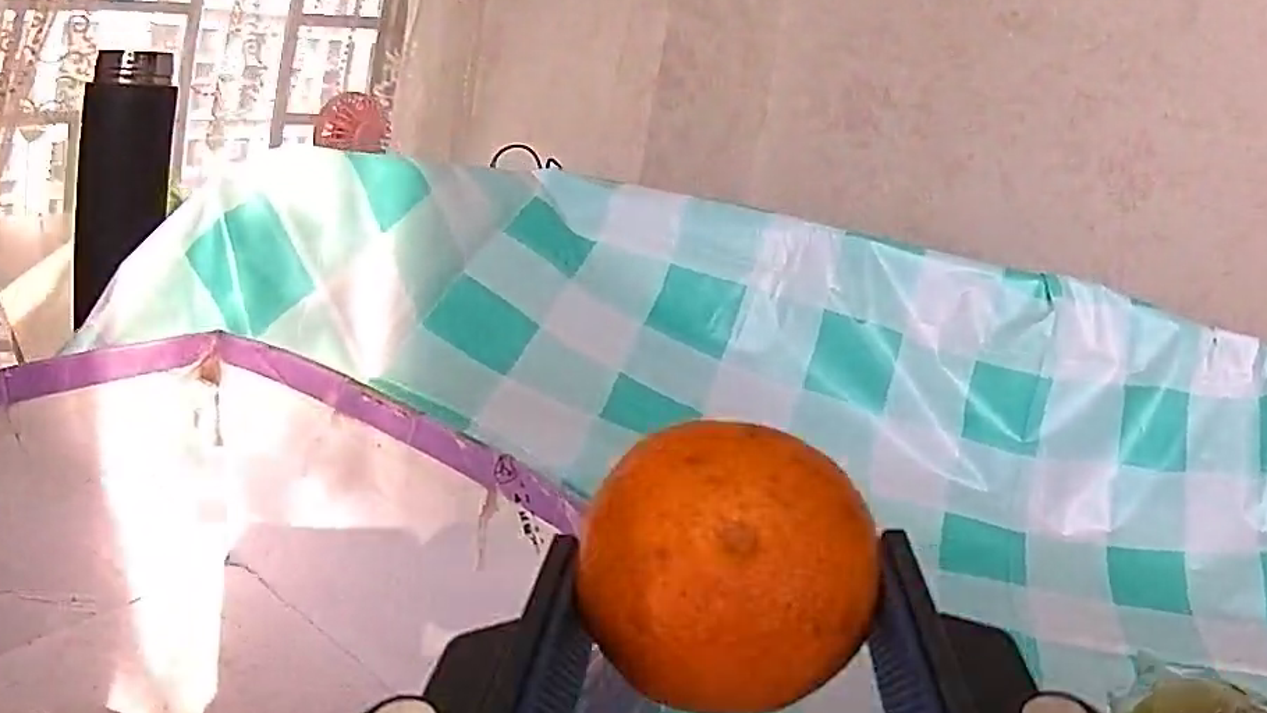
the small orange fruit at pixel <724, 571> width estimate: 4 centimeters.
